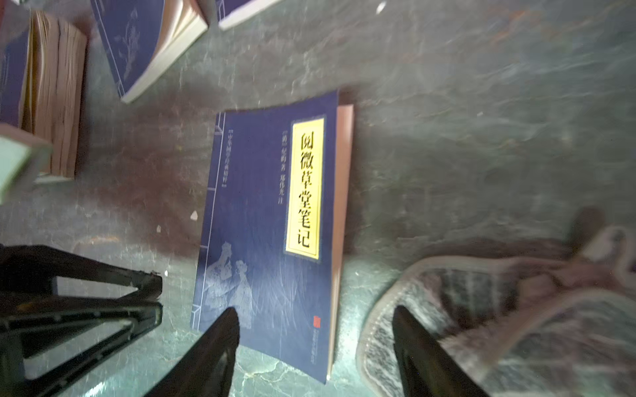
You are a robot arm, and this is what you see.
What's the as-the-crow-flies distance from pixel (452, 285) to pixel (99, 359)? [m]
0.221 meters
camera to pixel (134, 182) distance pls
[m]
0.254 meters
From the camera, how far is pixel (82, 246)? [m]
0.273 meters
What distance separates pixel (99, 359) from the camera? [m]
0.130 meters
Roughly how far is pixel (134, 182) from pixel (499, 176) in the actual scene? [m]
0.344 meters
